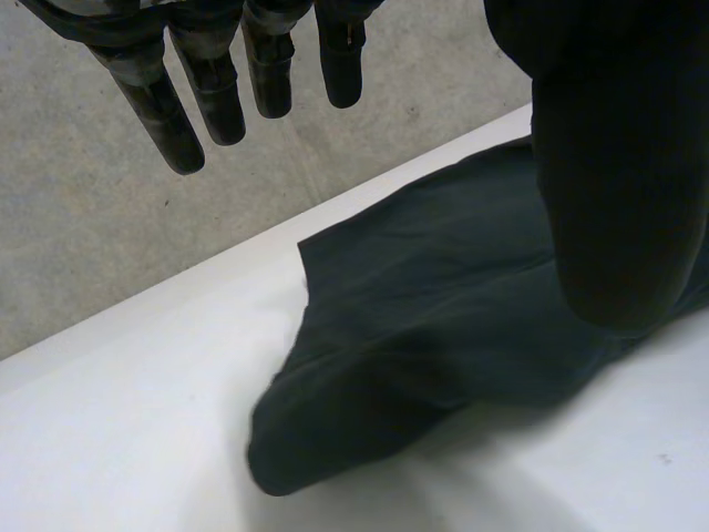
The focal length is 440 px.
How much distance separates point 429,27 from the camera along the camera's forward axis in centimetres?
70.9

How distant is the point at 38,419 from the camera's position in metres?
0.373

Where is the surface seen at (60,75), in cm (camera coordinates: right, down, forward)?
(-37.0, -24.3, 54.0)

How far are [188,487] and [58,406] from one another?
0.234 m

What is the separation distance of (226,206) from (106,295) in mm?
213

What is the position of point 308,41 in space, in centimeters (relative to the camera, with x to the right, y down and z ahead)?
(-7.0, -34.0, 64.4)

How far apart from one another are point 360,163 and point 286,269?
0.308 meters

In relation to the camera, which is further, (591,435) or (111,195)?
(111,195)

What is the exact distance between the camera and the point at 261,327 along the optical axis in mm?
377

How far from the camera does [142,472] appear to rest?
0.833 feet

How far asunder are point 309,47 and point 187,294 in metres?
0.403

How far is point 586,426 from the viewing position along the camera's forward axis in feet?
0.585

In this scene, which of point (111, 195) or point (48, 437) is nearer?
point (48, 437)

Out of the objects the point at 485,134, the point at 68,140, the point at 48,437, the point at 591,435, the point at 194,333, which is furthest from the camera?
the point at 485,134

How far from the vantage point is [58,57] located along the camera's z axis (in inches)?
21.04

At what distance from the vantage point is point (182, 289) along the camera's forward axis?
567mm

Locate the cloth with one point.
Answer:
(443, 311)

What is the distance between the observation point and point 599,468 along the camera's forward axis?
0.528ft
